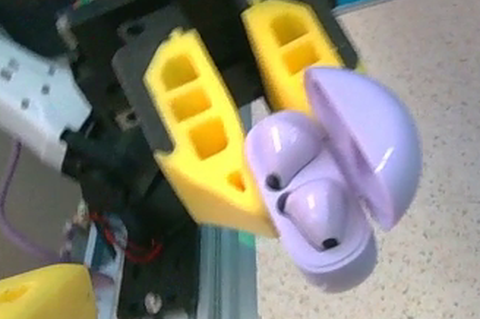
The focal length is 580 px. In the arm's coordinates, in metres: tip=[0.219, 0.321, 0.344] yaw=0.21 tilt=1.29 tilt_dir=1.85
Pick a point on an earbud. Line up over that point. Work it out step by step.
Earbud: at (313, 207)
Going straight down, the gripper lands: below the picture
Offset right in the picture: about -0.005 m
Offset up in the picture: about 0.031 m
Picture right, in the arm's axes = (cos(yaw), sin(yaw)) = (cos(0.21), sin(0.21)) = (0.978, 0.208)
Picture up, in the arm's axes = (-sin(yaw), cos(yaw)) = (-0.208, 0.978)
Move = offset right * picture right + offset up * picture up = -0.005 * (0.978, 0.208) + 0.031 * (-0.208, 0.978) = (-0.011, 0.029) m
Target = tip + move = (0.219, 0.321) + (-0.011, 0.029) = (0.208, 0.350) m
Length of the move = sqrt((-0.011)^2 + 0.029^2) = 0.031 m
Already lined up (within 0.02 m)? 0.031 >= 0.02, so no
